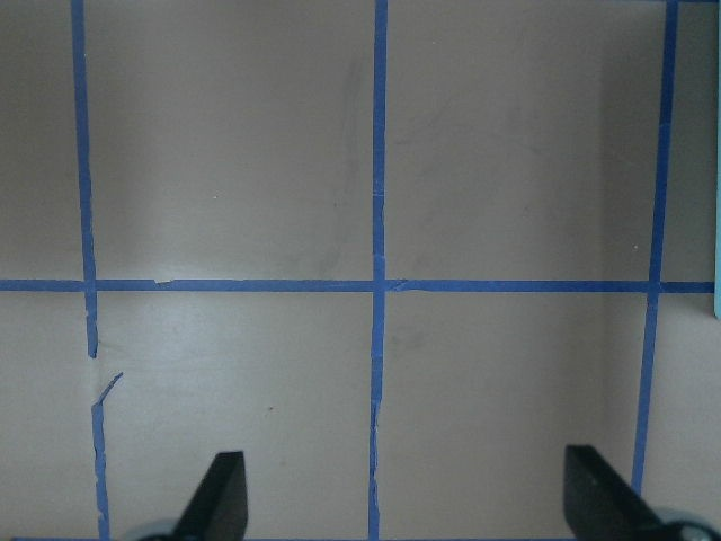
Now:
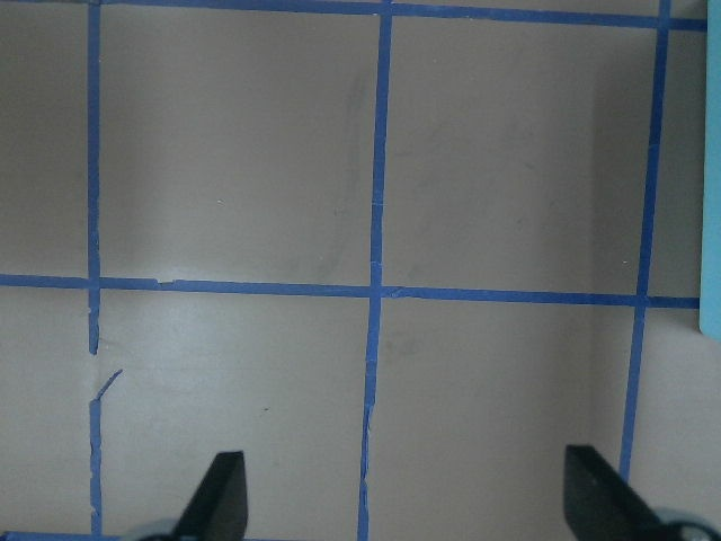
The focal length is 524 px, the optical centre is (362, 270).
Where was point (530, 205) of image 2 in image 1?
[536, 191]
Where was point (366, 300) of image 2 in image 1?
[370, 294]
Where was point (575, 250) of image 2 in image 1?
[584, 237]
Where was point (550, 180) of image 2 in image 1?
[557, 165]
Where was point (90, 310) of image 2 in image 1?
[88, 313]
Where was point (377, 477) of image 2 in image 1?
[387, 473]
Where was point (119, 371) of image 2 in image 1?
[120, 374]
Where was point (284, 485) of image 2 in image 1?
[292, 484]
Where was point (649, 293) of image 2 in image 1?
[662, 278]
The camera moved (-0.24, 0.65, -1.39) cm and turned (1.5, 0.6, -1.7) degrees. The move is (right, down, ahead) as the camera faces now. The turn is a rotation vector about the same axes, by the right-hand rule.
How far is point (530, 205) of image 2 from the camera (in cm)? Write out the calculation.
Match in image 1: (536, 191)
Lens distortion: small
Corrected for the turn = (536, 191) rotated by (-1.5, -0.6, 1.7) degrees = (531, 210)
Shift in y = 210 - 205 = 5 px, too small to triangulate
Depth by eye ≈ 46.1 cm
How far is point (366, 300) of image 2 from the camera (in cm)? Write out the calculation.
Match in image 1: (370, 294)
Lens distortion: small
Corrected for the turn = (370, 294) rotated by (-1.5, -0.6, 1.7) degrees = (364, 308)
Shift in y = 308 - 300 = 8 px, too small to triangulate
Depth by eye ≈ 46.7 cm
